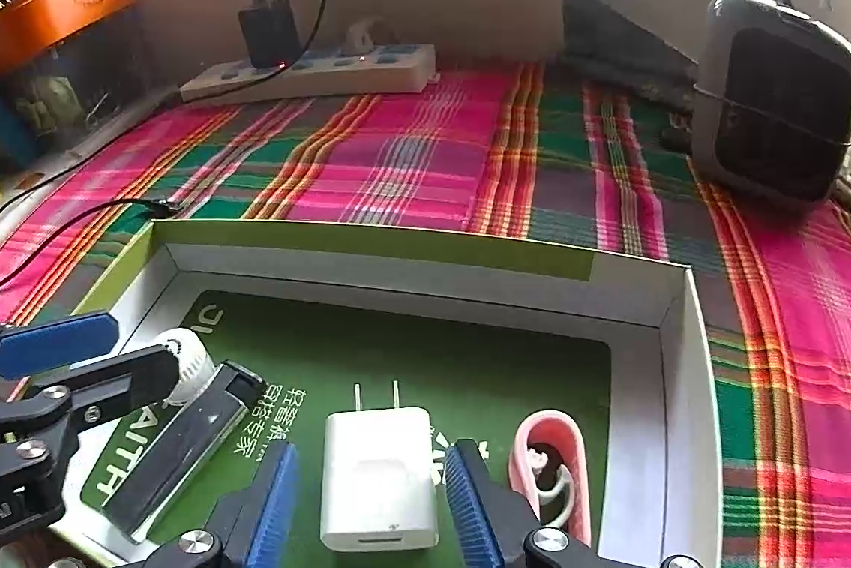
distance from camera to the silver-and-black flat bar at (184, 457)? 15.2 cm
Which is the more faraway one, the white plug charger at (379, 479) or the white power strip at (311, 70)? The white power strip
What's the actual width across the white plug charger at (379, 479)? 3.2 cm
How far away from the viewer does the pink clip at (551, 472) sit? 12.6 cm
